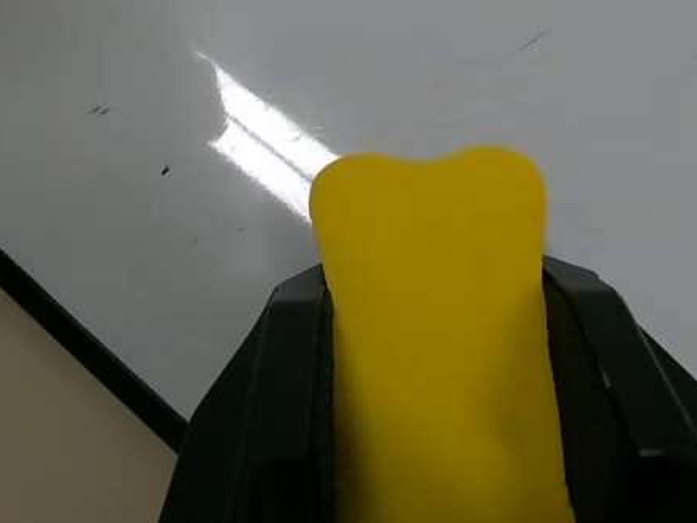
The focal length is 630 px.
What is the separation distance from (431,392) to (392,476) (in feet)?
0.037

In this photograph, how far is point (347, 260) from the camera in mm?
87

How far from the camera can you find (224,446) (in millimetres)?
64

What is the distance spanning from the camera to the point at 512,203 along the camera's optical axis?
88 millimetres

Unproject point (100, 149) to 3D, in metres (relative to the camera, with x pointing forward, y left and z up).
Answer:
(0.121, 0.048, 0.022)

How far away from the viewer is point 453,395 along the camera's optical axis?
80 millimetres

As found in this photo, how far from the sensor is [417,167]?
90mm

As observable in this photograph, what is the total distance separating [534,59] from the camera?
0.122 metres

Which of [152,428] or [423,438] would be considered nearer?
[423,438]

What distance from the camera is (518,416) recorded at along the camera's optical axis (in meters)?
0.079

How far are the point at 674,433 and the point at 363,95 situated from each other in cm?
8.4

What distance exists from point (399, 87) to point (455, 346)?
0.061 m

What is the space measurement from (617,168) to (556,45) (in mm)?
28

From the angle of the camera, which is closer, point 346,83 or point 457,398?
point 457,398

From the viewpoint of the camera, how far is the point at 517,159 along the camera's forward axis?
90mm

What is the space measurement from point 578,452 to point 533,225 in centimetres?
3.1

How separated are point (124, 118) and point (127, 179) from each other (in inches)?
0.51

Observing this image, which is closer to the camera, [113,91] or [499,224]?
[499,224]

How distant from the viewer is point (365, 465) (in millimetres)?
79

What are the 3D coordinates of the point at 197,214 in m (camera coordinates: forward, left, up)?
(0.118, 0.028, 0.009)

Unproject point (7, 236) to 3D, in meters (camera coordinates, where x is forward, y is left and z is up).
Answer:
(0.118, 0.064, 0.005)
